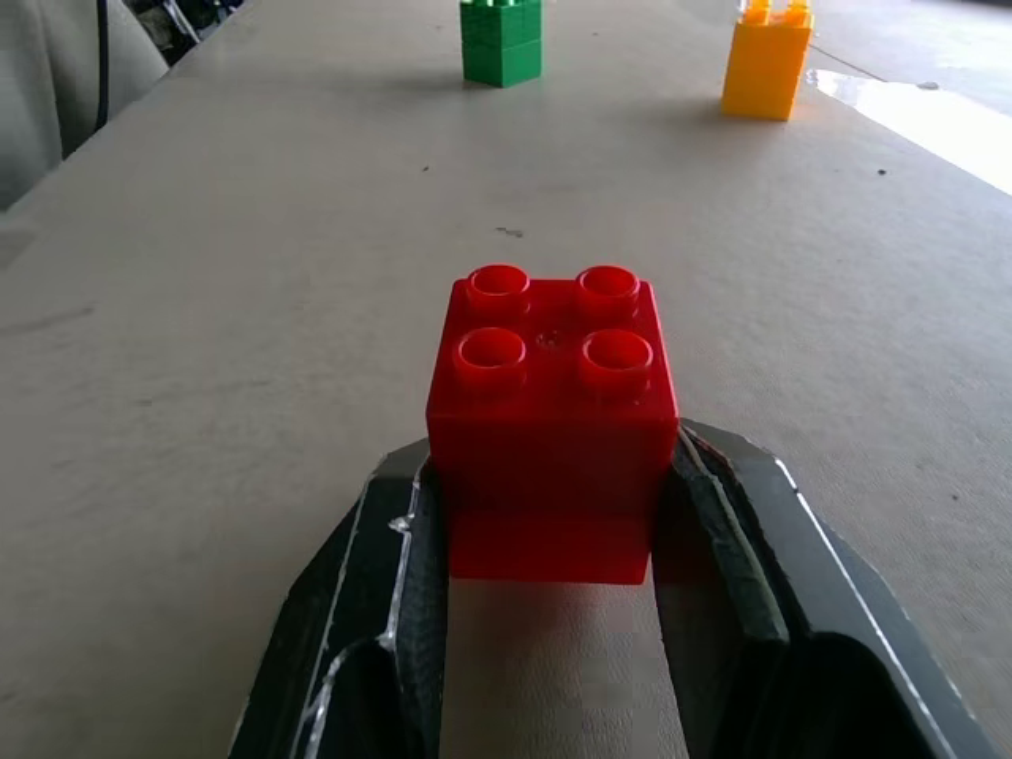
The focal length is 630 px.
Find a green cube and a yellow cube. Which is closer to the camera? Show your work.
Green cube: pixel (503, 40), depth ≈ 29.6 cm
Yellow cube: pixel (766, 59), depth ≈ 25.1 cm
Comparison: 25.1 < 29.6
Closer: yellow cube
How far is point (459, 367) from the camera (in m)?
0.08
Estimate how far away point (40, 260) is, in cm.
19.4
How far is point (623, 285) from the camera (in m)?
0.09
